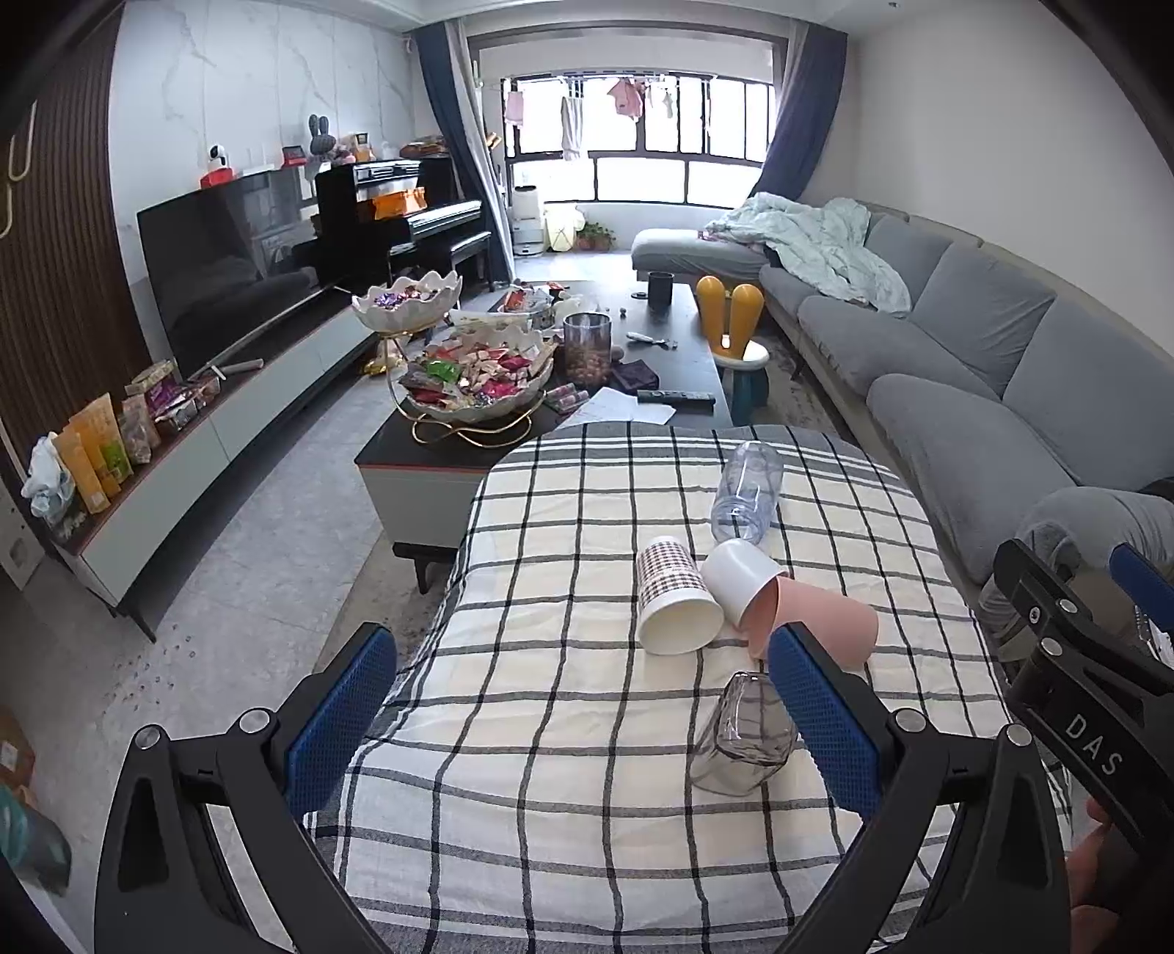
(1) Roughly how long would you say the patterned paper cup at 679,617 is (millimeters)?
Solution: Roughly 98 mm.
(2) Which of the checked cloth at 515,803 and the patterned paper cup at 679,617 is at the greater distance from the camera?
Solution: The patterned paper cup.
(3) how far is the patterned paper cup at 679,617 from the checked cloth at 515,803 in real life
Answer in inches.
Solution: Roughly 7.6 in.
